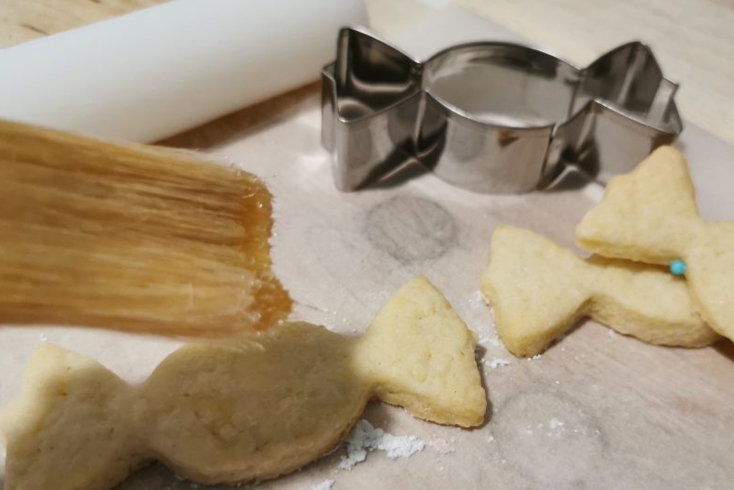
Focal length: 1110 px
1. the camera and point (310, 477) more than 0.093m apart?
yep
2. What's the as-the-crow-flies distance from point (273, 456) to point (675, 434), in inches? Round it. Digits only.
3
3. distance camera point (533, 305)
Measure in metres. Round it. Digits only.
0.23
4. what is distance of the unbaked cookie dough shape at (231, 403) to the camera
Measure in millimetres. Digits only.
207
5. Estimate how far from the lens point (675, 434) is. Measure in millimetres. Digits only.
225
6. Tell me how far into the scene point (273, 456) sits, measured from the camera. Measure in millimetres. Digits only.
205
